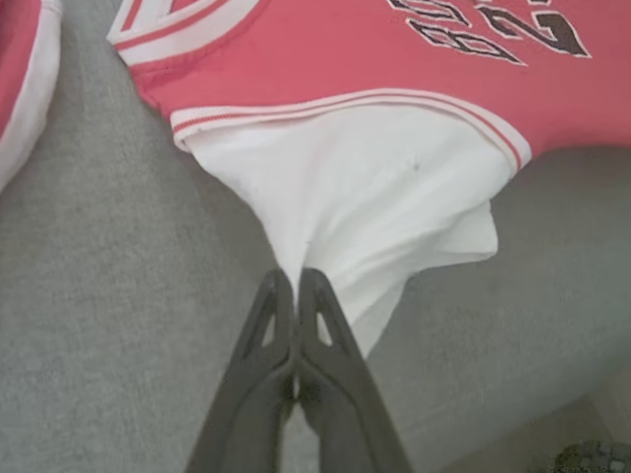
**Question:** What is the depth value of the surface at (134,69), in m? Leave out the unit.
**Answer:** 0.213

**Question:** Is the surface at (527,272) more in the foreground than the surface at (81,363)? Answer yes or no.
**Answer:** No.

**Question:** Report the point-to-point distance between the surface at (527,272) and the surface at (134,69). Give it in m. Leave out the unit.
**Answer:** 0.230

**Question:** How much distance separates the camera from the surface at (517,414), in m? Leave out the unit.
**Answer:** 0.257

